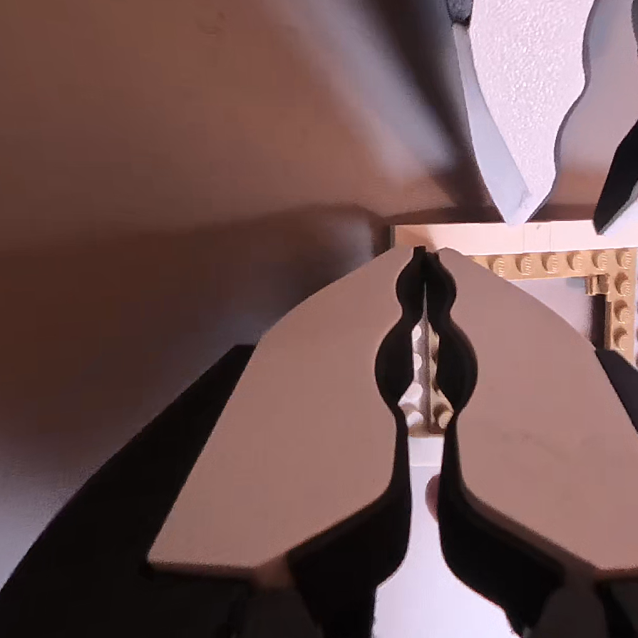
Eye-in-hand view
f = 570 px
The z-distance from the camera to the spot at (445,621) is 0.171 m.
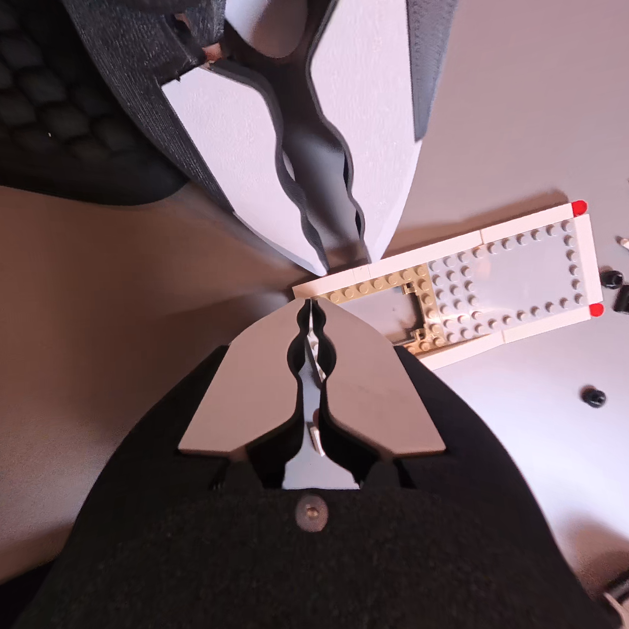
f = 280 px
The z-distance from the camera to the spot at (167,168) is 0.132 m.
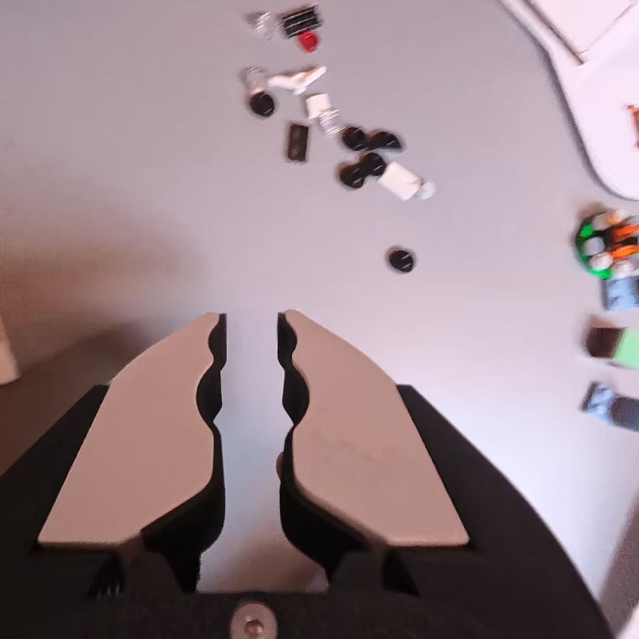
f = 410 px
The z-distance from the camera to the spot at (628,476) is 0.227 m.
